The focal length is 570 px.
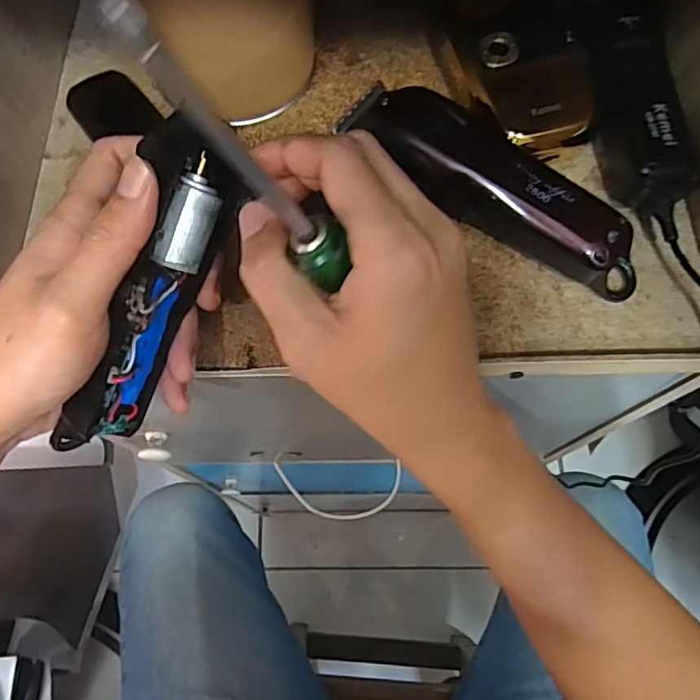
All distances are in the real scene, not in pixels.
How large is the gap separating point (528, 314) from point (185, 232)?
0.589 feet

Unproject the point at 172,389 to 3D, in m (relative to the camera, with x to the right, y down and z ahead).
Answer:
(-0.086, 0.019, 0.274)

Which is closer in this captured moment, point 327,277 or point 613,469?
point 327,277

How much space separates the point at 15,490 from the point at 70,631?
0.249 meters

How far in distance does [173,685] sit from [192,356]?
15.72 inches

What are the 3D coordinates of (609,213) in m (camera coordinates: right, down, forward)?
(0.128, -0.067, 0.283)

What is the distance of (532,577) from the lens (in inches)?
10.57

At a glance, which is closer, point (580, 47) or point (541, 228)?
point (541, 228)

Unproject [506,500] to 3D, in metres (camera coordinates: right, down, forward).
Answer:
(0.067, 0.064, 0.246)

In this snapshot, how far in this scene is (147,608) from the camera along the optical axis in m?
0.573

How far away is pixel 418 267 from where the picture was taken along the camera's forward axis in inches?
8.02

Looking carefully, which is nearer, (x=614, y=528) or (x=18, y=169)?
(x=18, y=169)

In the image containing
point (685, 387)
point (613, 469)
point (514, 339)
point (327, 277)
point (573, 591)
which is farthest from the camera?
point (613, 469)

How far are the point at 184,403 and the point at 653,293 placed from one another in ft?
0.815

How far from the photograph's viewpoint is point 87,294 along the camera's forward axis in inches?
8.71

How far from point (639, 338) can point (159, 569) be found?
517mm

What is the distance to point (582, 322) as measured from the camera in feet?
0.989

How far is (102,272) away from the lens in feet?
0.733

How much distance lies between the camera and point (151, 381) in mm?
280

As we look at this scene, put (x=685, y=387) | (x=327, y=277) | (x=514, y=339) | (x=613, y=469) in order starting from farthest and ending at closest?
(x=613, y=469)
(x=685, y=387)
(x=514, y=339)
(x=327, y=277)

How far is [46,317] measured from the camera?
217 millimetres

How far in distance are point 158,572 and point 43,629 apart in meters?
0.410

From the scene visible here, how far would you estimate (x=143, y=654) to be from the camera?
0.547 metres
